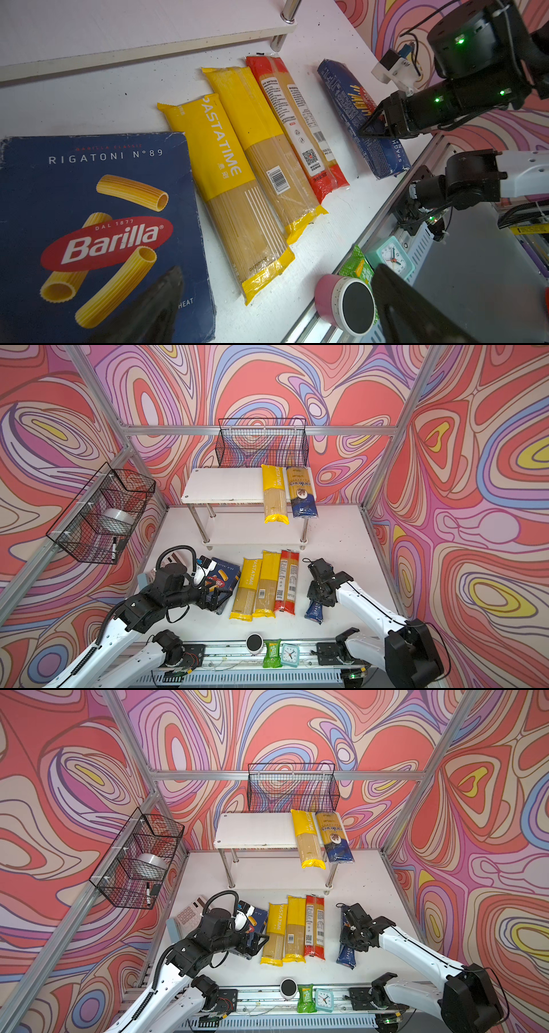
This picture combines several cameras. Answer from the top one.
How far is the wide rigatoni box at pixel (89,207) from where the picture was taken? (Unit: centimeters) about 16.9 cm
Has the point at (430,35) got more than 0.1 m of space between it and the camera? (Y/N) Y
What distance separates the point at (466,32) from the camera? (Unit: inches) about 8.2 in
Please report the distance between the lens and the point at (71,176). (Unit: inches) about 6.7 in
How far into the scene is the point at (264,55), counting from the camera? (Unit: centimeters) about 37.5 cm
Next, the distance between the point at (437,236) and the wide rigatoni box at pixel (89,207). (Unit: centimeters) about 61.5 cm
